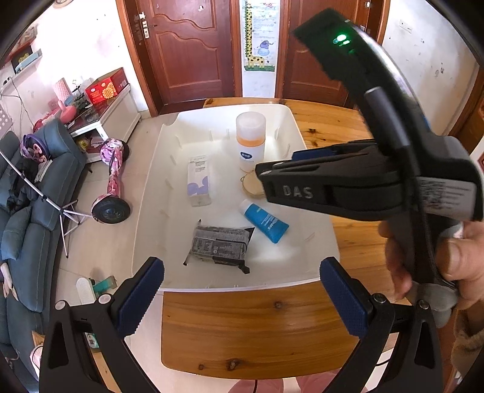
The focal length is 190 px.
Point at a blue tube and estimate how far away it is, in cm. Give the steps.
Location: (266, 221)
Edges: (239, 207), (283, 235)
Span in the image = √((283 − 239)² + (235 − 207)²) = 52 px
Real span ≈ 8.4 cm
Depth = focal length × real span ÷ span in the image = 190 × 8.4 ÷ 52 = 30.7 cm
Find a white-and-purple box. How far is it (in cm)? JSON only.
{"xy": [198, 181], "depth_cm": 29.8}
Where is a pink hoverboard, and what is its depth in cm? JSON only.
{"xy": [111, 178], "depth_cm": 99.3}
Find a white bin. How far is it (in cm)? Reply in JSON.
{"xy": [169, 169], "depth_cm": 32.4}
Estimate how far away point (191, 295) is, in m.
0.25
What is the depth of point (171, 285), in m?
0.25
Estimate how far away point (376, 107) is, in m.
0.05
